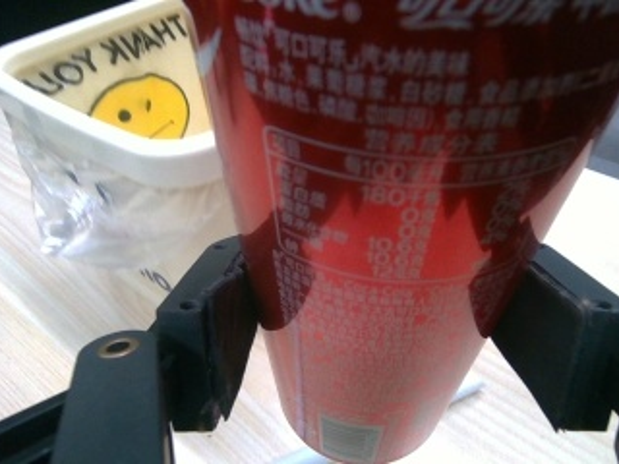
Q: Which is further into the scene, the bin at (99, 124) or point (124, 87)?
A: Point (124, 87).
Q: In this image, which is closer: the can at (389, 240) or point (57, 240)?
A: The can at (389, 240).
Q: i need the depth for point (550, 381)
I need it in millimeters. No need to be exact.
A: Approximately 73 mm.
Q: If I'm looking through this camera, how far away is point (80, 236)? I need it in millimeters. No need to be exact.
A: Approximately 212 mm.
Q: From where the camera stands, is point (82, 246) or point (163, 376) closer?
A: Point (163, 376).
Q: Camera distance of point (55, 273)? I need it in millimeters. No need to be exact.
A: Approximately 310 mm.
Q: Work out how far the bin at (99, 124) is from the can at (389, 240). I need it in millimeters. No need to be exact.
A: Approximately 157 mm.
